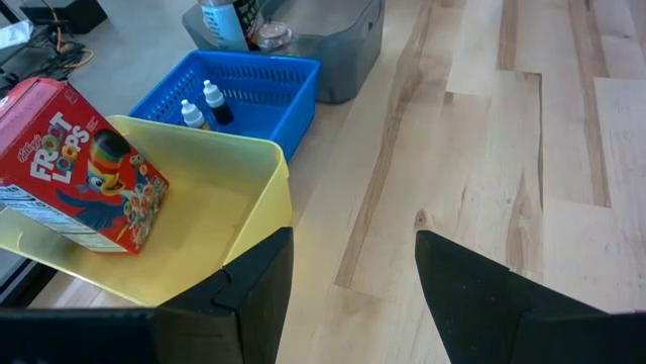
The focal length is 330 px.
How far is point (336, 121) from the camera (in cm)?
33.1
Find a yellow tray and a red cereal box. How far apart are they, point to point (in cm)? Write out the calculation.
Yellow tray: at (227, 203), depth ~ 28.8 cm
Red cereal box: at (79, 181), depth ~ 21.9 cm
Gap across the image ~ 8.2 cm
Depth gap = 28.8 - 21.9 = 6.9 cm
Total distance = sqrt(gap across the image**2 + depth gap**2) = sqrt(8.2**2 + 6.9**2) = 10.7 cm
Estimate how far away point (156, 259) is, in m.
0.266
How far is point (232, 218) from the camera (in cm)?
27.8
